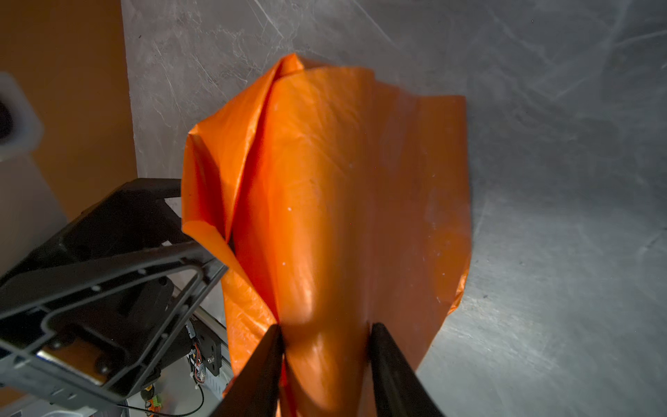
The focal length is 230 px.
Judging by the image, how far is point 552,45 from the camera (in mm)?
128

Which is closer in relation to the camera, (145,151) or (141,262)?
(141,262)

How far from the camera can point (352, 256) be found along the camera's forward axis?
0.070 m

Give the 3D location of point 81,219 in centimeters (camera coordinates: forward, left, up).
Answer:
(13.0, 13.6, -0.9)

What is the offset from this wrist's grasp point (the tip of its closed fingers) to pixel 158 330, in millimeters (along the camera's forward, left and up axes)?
(16, 78, -6)

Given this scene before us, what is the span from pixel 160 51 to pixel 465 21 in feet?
1.584

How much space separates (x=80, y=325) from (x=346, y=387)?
0.113 metres

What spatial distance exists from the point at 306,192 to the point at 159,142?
51.3cm

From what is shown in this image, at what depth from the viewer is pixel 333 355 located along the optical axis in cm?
7.0

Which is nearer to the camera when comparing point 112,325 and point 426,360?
point 112,325

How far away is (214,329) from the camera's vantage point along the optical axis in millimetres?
408

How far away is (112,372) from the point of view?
10.5cm

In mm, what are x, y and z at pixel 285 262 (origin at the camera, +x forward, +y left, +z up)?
(72, 13, -18)

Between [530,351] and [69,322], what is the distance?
0.803ft

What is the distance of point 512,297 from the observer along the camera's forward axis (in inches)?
5.96

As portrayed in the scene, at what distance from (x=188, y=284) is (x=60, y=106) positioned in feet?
2.113

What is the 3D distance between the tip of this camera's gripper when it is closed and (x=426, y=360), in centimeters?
14.4

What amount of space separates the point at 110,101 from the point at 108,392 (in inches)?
25.51

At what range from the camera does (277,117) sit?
71 millimetres

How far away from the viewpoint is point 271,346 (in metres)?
0.078

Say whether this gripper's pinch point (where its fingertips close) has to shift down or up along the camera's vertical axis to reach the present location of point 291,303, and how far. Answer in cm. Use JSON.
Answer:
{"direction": "up", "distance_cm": 2.1}

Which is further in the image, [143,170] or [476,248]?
[143,170]

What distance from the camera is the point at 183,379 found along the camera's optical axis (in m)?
0.472

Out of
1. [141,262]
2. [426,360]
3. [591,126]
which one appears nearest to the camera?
[141,262]

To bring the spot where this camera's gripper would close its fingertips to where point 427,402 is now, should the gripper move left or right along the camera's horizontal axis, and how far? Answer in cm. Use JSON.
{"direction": "right", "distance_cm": 2.6}

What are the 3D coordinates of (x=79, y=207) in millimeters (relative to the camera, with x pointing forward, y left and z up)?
(524, 553, -13)

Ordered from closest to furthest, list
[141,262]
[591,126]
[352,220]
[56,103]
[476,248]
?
1. [352,220]
2. [141,262]
3. [591,126]
4. [476,248]
5. [56,103]
